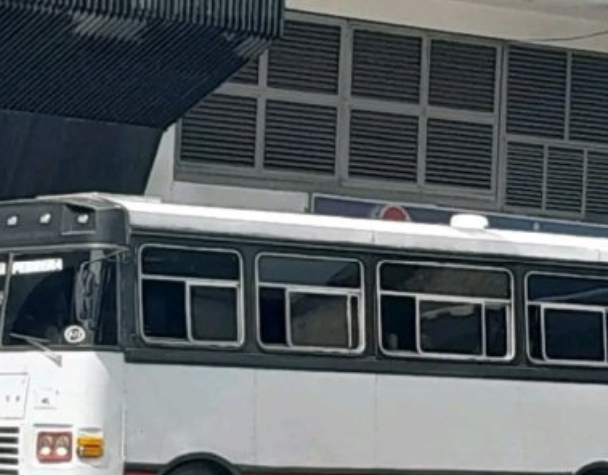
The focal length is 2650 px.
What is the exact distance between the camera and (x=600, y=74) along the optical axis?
1226 inches

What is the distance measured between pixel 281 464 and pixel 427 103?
9.98 meters

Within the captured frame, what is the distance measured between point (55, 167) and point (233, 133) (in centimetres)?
243

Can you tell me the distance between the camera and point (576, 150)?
3100 cm

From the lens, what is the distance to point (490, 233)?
2196 centimetres

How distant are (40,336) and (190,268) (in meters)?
1.23

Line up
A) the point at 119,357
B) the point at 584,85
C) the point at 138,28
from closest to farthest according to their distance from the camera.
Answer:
the point at 119,357, the point at 138,28, the point at 584,85

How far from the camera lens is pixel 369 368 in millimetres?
20931

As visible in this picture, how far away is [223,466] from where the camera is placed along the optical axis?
65.7ft

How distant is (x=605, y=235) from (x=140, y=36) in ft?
23.4

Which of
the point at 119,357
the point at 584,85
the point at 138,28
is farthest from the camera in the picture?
the point at 584,85

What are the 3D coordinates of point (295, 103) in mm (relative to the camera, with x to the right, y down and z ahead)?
(-87, -1449, 28710)

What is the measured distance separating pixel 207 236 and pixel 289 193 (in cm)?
837

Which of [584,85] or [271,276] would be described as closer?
[271,276]

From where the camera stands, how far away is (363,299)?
2092cm

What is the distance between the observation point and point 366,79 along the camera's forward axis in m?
29.2

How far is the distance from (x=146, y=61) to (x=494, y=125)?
5575 mm

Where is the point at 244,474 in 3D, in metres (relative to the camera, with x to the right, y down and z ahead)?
(-0.45, 1.79, 20.11)

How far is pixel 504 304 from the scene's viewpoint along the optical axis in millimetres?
21817

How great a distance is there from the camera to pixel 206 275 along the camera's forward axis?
20.0 metres

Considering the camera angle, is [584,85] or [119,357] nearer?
[119,357]

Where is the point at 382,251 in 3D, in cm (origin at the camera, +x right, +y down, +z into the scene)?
(63, 11, 2111)
